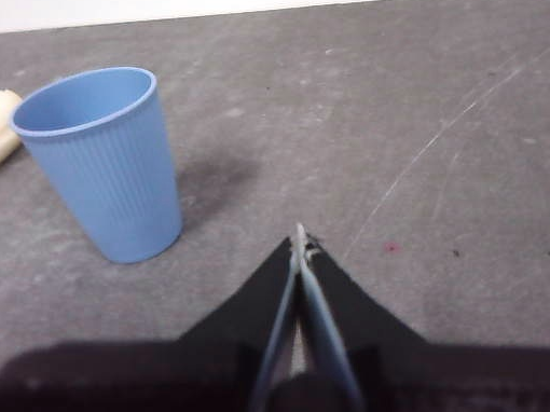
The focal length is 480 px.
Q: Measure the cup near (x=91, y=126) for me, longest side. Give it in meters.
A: 0.123m
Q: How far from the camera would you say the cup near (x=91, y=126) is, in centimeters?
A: 25.0cm
